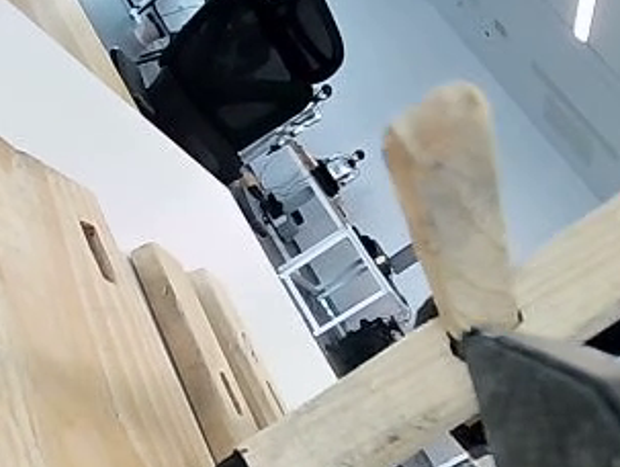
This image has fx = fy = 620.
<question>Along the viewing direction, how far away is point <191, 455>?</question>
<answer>25.3 centimeters</answer>
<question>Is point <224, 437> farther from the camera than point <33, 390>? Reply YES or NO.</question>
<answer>YES</answer>
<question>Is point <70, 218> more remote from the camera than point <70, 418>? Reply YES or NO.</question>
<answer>YES</answer>
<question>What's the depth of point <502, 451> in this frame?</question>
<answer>9.0 centimeters</answer>
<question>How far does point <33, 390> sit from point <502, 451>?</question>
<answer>14.2 centimeters</answer>
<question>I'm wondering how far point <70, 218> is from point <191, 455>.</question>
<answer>12.2 centimeters</answer>
